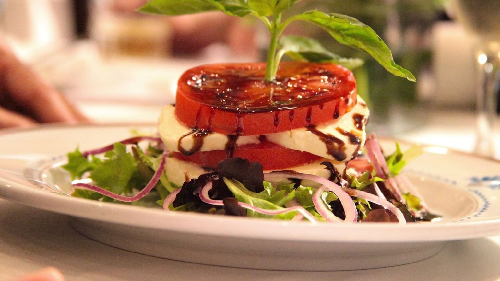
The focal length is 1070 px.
| approx. length of the tomato slice seen at x=263, y=99 | 74 millimetres |
| depth of the caprese salad seen at x=262, y=125 | 429 millimetres |
| lens-to-fresh basil sprig seen at x=274, y=17 distance | 450 millimetres |
| length (the mozzarella slice seen at x=295, y=139) | 84 millimetres |
| distance between the caprese salad seen at x=262, y=125 and the mozzarella slice seen at x=295, y=139 | 16 millimetres |
| measured depth of the mozzarella slice seen at x=295, y=139 | 436 millimetres |
